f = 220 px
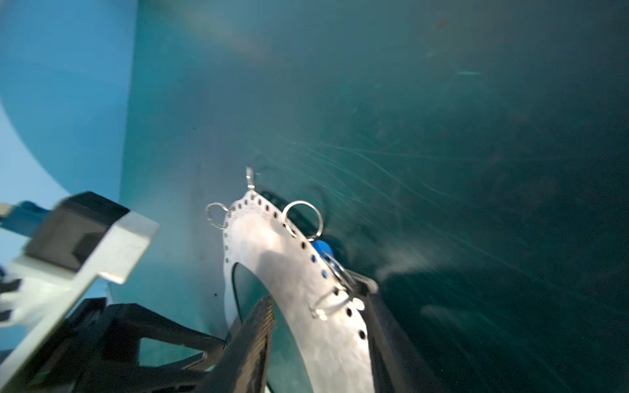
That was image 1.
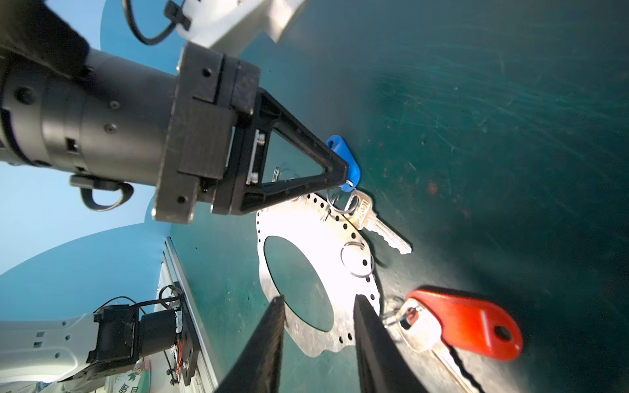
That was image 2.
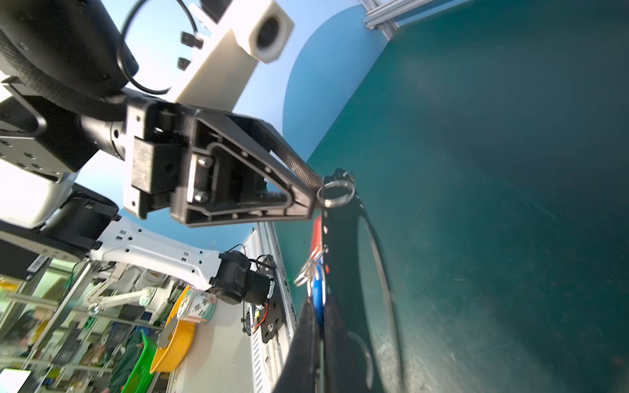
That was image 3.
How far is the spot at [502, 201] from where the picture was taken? Approx. 26.1 cm.
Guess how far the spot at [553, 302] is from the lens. Approx. 19.5 cm.
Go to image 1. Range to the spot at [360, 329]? Approx. 9.9 cm.
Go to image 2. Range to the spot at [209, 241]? Approx. 38.2 cm.
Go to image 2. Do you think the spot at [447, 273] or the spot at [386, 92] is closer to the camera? The spot at [447, 273].
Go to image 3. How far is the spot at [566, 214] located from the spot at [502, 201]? Approx. 5.2 cm.
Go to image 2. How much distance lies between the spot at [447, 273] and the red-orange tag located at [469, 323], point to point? Approx. 2.1 cm.
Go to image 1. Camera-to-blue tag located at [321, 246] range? Approx. 11.9 cm.
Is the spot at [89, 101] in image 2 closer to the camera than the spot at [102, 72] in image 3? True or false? True.
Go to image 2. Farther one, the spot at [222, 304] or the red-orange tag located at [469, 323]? The spot at [222, 304].
